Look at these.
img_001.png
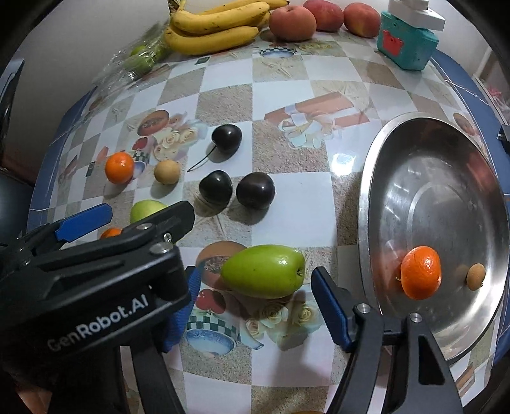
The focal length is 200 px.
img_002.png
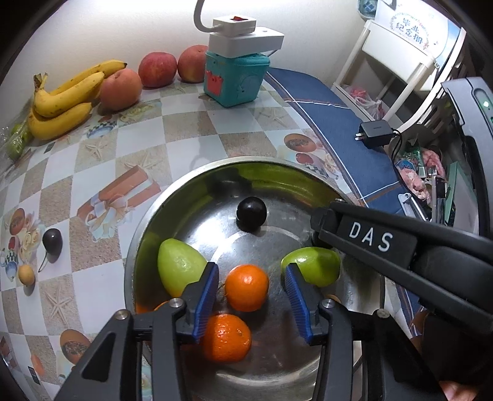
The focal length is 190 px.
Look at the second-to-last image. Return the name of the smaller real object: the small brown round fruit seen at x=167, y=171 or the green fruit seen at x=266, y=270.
The small brown round fruit.
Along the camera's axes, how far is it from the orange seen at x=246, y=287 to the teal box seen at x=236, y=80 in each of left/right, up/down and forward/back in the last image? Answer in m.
Left: 0.02 m / up: 0.24 m / forward: 0.09 m.
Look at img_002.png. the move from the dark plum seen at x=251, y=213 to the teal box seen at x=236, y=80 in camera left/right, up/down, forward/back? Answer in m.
Left: 0.02 m / up: 0.19 m / forward: 0.05 m.
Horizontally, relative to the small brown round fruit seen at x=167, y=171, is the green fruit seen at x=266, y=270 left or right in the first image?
Right.
